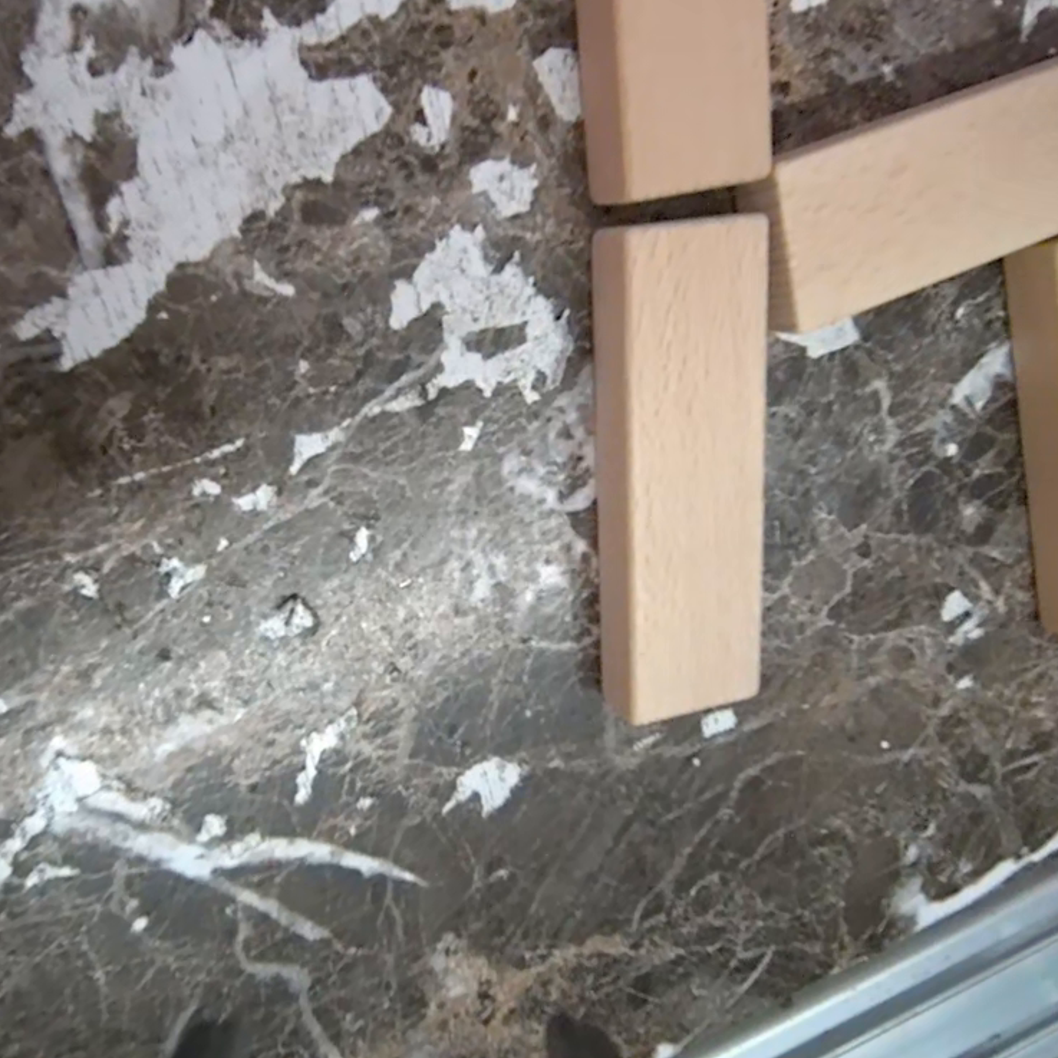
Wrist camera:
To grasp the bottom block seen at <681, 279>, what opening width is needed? 3.2 cm
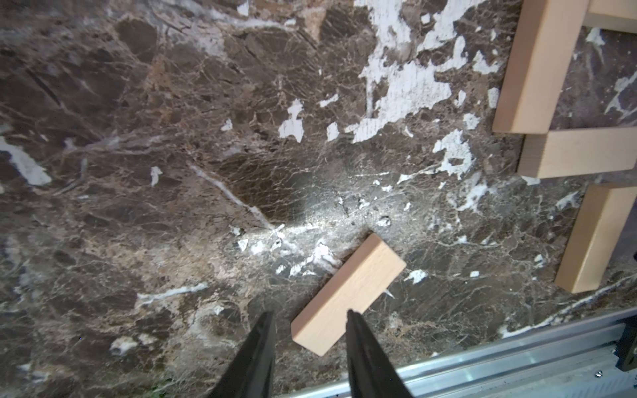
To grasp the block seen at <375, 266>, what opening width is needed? 3.2 cm
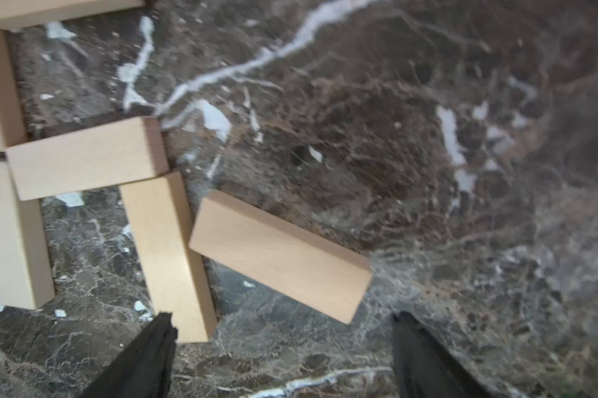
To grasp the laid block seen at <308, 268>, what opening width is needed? 3.2 cm
